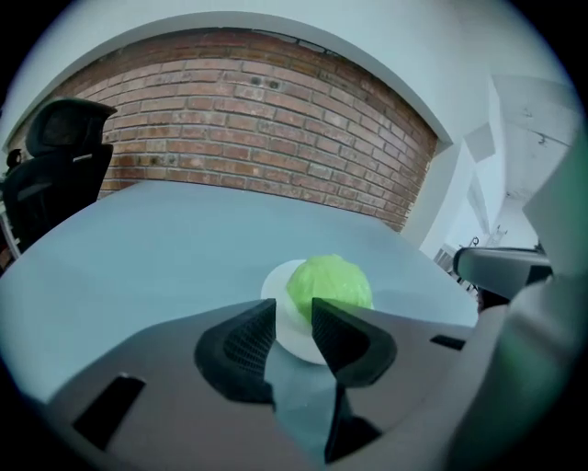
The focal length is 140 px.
Query: What's the spatial distance between the point at (383, 199) and the point at (333, 167)? Give it in metres. Format: JSON
Result: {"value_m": 0.378}
Query: camera to the point at (383, 199) distance pls
Give it in metres. Format: JSON
Result: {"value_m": 0.710}
Query: How far is the point at (181, 215) from the point at (239, 224)? Give it in metres. Format: JSON
Result: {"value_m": 0.141}
Query: What distance is the point at (239, 224) from the camera at? Give it in metres. Format: JSON
Result: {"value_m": 0.307}
Query: is the point at (389, 223) more distant from the lens than the point at (266, 152)
Format: JSON
Result: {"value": true}
Query: Need to know the nearer one: the point at (181, 215) or the point at (390, 205). Format: JSON
Result: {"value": "point at (181, 215)"}
